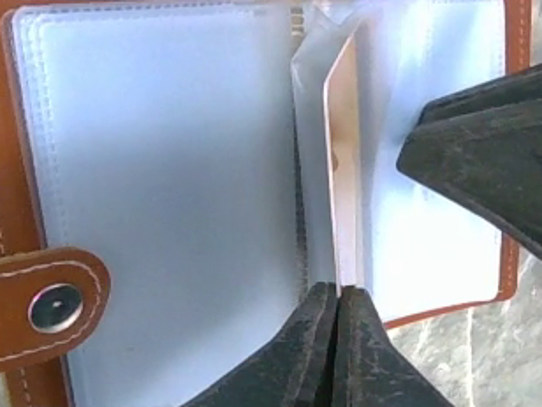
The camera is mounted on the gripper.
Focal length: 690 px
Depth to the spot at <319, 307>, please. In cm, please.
13.0 centimeters.

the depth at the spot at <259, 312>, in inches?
6.9 inches.

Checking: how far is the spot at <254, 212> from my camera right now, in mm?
165 millimeters.

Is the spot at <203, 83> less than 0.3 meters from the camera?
Yes.

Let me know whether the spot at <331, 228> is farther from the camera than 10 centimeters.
Yes.

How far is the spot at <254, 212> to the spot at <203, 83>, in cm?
3.4 centimeters.

